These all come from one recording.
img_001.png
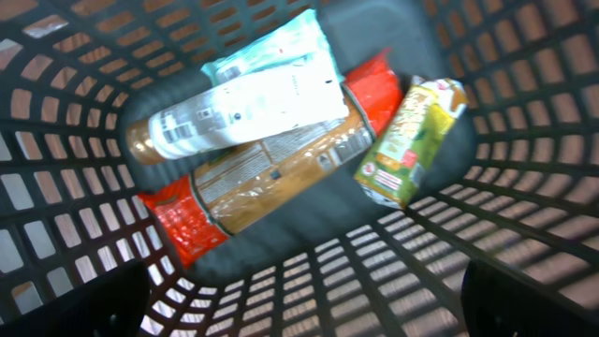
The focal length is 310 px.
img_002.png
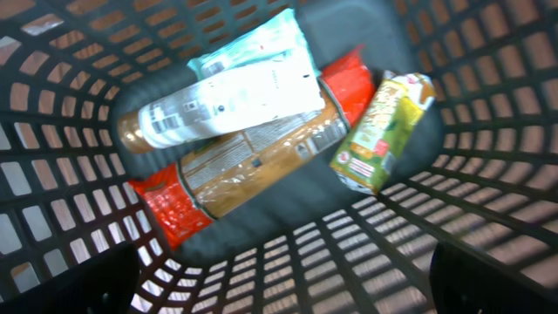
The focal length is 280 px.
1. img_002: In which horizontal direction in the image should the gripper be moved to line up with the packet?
right
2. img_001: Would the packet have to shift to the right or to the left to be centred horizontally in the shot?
left
